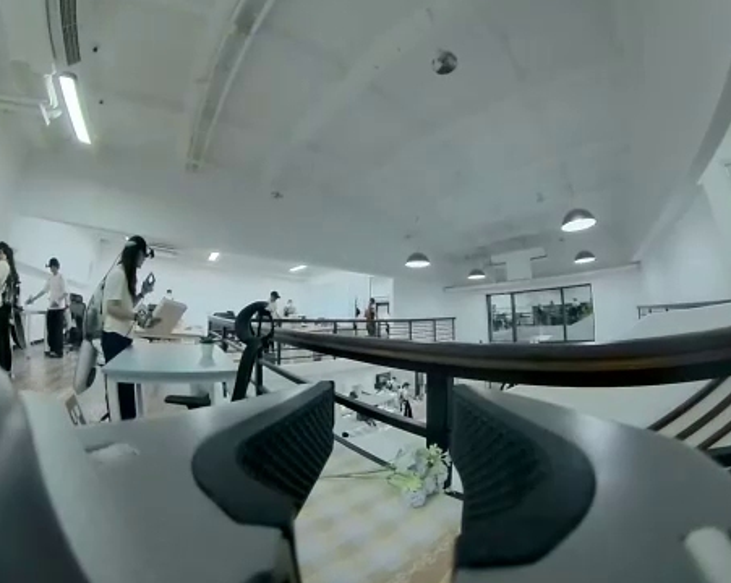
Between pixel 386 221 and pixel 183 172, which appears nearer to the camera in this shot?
pixel 183 172

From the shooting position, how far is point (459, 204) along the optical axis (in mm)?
3967

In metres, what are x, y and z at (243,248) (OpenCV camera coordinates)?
(-2.332, -0.780, 4.487)

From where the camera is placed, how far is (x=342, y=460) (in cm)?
54.4

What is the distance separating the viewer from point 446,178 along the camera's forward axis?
3407 mm

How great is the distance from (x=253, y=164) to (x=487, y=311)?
5.271 metres

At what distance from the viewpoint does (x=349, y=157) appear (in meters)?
3.292

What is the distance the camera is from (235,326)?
91.8cm

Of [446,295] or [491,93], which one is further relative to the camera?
[446,295]

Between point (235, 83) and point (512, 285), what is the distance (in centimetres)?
589.9

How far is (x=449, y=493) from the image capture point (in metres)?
0.393

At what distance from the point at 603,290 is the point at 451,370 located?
5.645 metres

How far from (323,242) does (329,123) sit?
2.457 meters

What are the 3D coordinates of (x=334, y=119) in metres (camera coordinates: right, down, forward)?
(-0.438, -2.128, 2.648)

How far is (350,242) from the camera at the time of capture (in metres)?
5.027

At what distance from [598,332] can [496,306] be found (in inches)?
87.98

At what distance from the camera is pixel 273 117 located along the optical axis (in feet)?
8.659

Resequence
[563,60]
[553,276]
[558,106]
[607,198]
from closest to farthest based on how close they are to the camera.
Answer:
[563,60] < [558,106] < [607,198] < [553,276]

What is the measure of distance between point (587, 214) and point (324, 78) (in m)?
3.565

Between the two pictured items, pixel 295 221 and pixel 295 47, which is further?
pixel 295 221

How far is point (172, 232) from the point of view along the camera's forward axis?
12.358 feet

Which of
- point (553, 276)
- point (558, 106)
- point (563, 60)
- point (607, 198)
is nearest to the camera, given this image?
point (563, 60)

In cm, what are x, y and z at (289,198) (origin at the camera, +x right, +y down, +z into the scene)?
(-140.4, -165.1, 421.0)
